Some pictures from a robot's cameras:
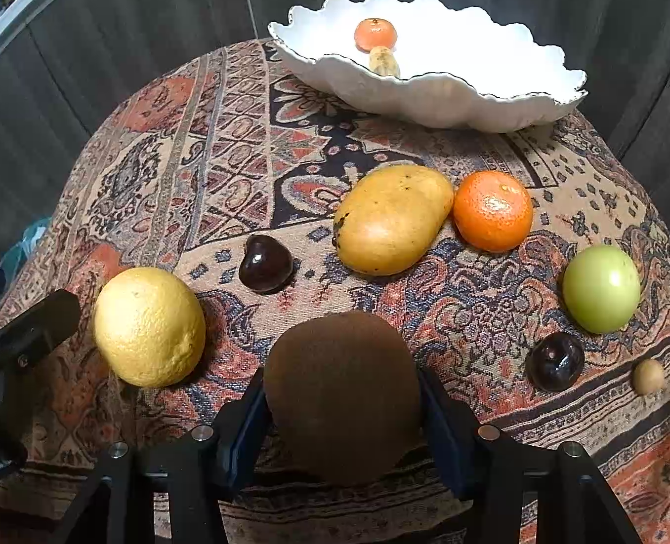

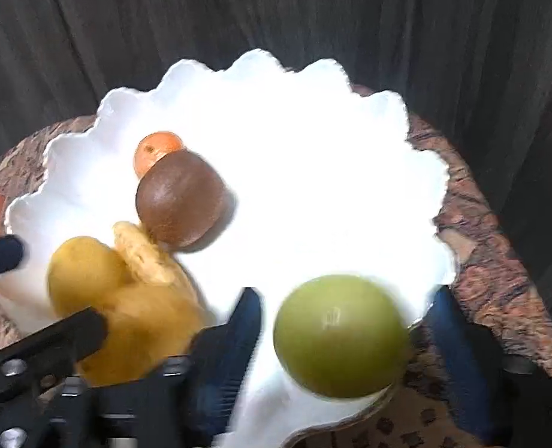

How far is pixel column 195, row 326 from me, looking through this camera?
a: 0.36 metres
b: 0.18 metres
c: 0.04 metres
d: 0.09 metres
b
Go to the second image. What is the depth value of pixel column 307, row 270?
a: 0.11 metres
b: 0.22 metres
b
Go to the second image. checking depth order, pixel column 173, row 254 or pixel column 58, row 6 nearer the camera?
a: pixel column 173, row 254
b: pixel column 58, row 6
a
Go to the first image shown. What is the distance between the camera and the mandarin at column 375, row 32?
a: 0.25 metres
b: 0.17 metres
a
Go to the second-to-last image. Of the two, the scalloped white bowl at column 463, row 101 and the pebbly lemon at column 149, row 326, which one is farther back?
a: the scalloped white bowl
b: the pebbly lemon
a
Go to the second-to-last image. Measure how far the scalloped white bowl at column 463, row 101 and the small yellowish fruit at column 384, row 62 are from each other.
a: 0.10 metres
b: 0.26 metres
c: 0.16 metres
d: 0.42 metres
a
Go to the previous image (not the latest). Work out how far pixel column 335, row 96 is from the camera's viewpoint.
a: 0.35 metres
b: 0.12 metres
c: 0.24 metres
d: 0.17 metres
c
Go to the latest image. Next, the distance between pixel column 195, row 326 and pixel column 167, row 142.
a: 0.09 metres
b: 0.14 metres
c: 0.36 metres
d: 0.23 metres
b
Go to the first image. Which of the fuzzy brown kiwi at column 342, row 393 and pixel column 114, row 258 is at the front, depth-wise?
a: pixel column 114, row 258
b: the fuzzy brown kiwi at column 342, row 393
b
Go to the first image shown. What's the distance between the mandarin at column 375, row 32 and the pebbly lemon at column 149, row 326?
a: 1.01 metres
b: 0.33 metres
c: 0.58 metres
b
